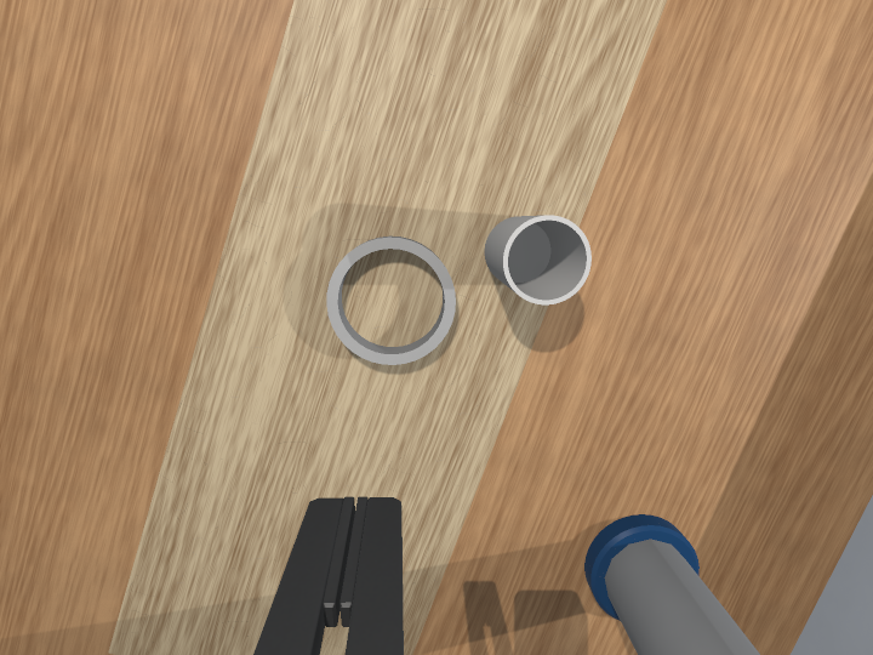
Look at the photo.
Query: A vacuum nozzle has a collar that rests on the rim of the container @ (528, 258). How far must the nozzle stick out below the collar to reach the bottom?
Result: 8.4 centimeters
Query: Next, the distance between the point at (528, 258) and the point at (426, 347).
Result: 10.0 centimeters
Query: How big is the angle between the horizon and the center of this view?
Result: 79°
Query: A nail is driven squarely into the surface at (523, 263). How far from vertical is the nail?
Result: 0°
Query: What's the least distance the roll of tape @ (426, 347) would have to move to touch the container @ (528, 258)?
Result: 2.9 centimeters
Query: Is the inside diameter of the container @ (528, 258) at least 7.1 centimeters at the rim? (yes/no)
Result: No
